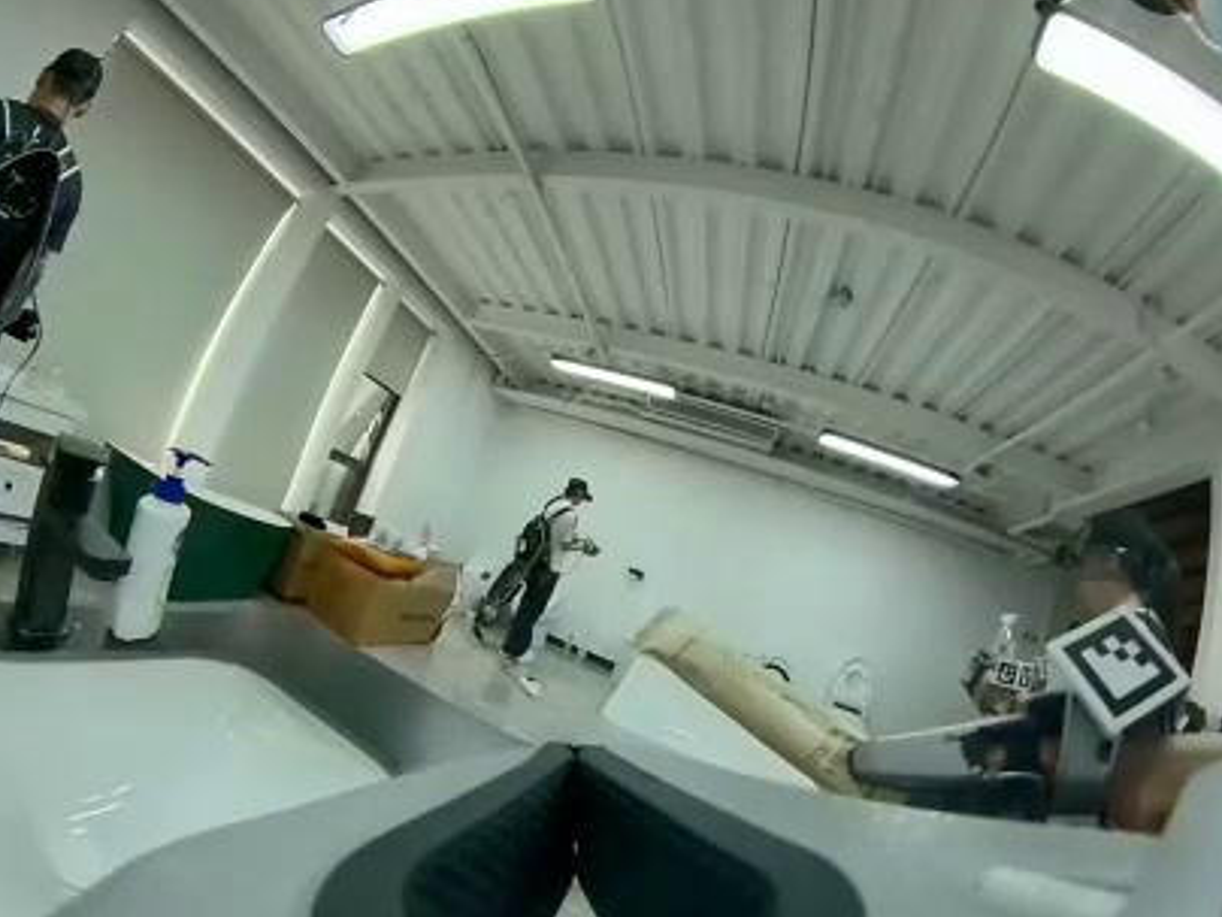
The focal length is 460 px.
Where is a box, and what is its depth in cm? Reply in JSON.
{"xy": [373, 609], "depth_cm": 268.8}
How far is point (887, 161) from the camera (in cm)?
141.5
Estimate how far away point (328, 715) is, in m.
0.44
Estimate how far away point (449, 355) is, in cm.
446.6
